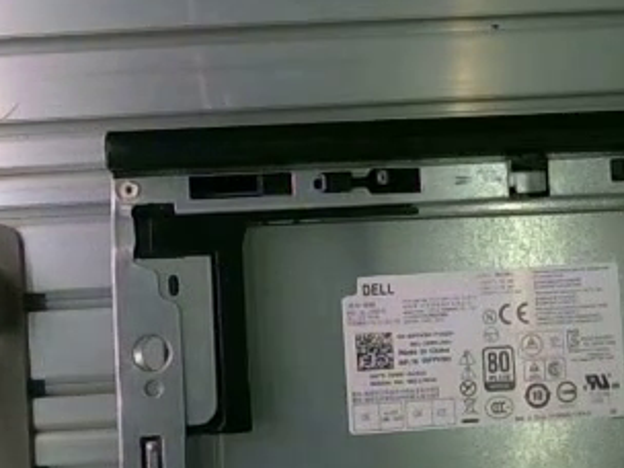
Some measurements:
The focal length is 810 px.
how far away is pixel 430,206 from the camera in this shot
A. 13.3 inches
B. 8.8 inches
B
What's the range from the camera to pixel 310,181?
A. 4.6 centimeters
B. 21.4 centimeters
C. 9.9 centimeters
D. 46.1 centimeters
B
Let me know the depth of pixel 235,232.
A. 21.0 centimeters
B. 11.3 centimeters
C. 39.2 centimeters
A
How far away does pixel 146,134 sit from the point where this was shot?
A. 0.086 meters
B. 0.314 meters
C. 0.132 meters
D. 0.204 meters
D
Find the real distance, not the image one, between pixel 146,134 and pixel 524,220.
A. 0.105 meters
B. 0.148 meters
A
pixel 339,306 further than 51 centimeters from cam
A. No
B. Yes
A
